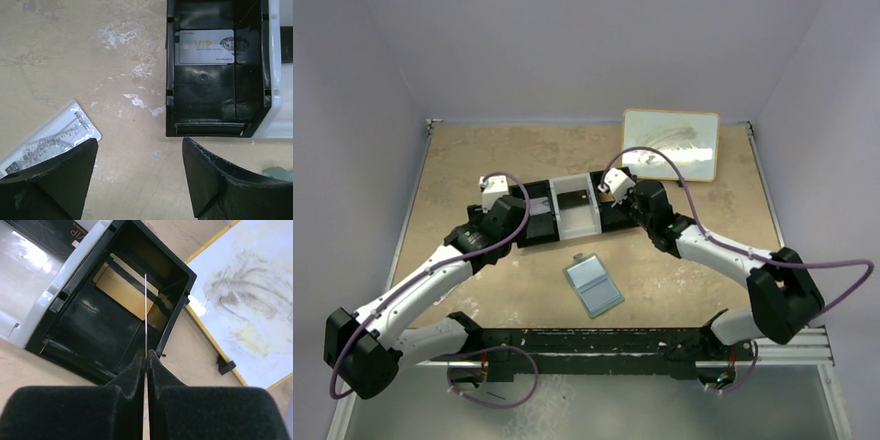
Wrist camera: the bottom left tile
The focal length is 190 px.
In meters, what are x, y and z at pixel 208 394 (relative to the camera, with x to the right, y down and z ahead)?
(0.011, 0.012, 0.033)

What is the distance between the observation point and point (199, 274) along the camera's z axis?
285 millimetres

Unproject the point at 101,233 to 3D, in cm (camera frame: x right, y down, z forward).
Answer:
(-4.6, -9.7, 18.8)

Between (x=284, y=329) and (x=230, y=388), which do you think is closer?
(x=230, y=388)

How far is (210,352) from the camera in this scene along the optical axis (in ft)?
1.141

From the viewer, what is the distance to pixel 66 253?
23.8 centimetres

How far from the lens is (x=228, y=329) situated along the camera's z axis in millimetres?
315

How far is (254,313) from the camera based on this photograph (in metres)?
0.308

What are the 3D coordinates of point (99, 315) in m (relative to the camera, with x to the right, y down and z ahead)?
(-0.064, -0.020, 0.258)

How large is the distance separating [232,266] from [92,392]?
1.003 ft

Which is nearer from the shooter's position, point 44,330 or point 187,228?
point 44,330

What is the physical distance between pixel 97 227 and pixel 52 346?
0.416 ft

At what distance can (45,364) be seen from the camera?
0.222m

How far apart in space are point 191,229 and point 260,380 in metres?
0.317

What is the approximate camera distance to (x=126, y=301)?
275 millimetres

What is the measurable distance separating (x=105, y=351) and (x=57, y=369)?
0.062 m

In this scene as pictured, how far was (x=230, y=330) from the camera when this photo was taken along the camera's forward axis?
1.037 ft

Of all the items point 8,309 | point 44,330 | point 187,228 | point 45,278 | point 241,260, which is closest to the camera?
point 44,330

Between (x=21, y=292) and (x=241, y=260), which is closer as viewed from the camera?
(x=21, y=292)

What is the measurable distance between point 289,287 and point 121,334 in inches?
10.92

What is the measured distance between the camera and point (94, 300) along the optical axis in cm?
25.6

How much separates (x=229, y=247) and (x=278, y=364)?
233mm

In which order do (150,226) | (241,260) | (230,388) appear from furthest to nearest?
(150,226)
(241,260)
(230,388)
